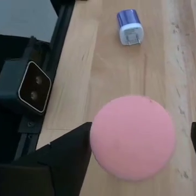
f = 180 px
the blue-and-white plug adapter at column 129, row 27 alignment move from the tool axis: left 0.1 inches, up 2.4 inches
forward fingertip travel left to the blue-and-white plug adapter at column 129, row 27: 5.6 inches
